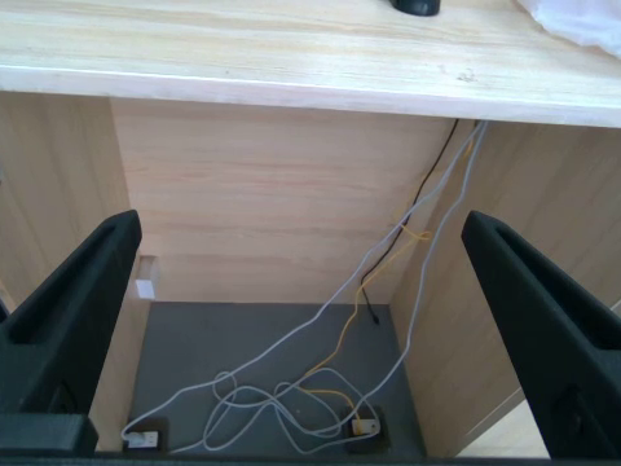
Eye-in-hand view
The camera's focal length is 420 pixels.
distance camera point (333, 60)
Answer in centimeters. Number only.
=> 35.2
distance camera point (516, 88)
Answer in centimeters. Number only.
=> 35.9
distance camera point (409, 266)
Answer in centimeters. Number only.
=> 122.5
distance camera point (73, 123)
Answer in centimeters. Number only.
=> 63.7
